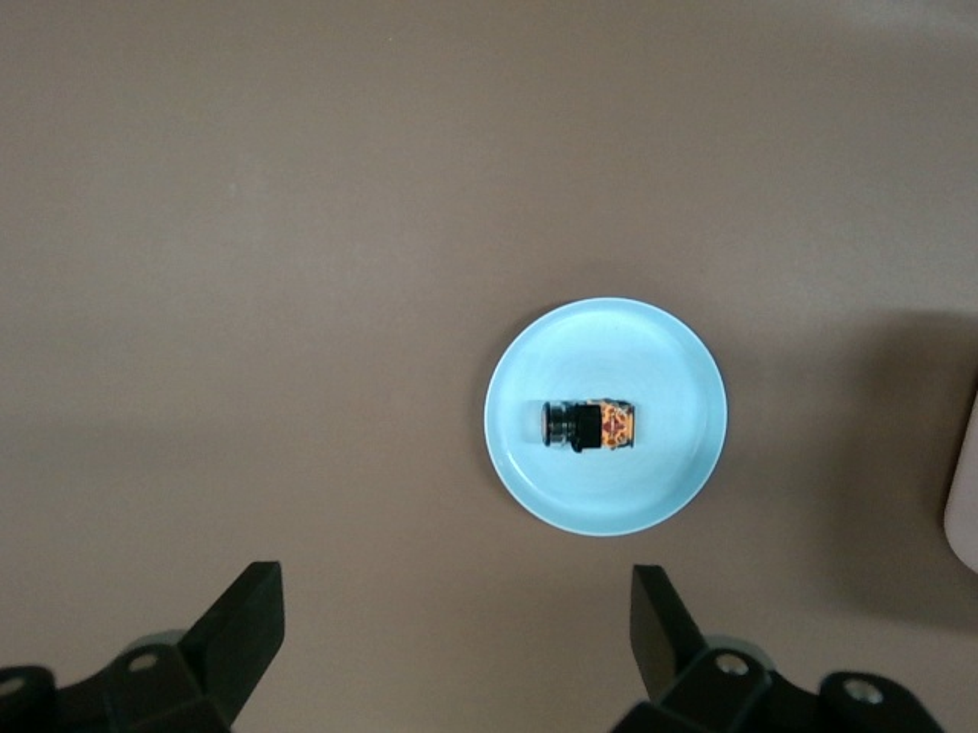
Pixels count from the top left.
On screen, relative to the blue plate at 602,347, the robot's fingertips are lower.
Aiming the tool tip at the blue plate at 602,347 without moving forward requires 94 mm right and 56 mm up.
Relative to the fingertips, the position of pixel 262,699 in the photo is lower.
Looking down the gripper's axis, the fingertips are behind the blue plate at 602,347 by 303 mm.
